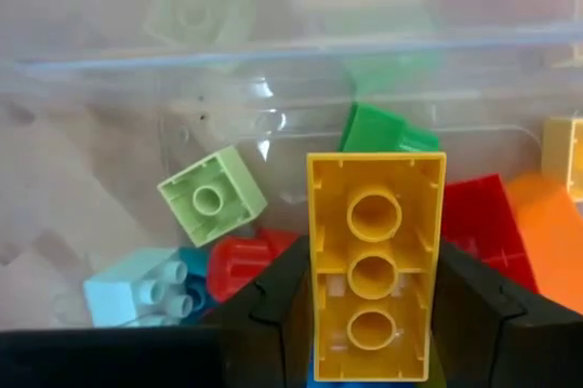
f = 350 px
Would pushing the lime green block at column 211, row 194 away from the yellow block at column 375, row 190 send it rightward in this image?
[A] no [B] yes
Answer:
[A]
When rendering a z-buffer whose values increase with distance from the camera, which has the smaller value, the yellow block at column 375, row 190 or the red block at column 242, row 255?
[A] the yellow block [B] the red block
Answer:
[A]
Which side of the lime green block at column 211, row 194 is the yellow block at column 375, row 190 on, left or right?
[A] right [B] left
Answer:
[A]
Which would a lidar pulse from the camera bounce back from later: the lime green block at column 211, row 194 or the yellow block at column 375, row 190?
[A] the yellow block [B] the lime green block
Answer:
[B]
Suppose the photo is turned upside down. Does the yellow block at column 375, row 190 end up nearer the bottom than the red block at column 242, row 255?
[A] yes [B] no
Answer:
[A]
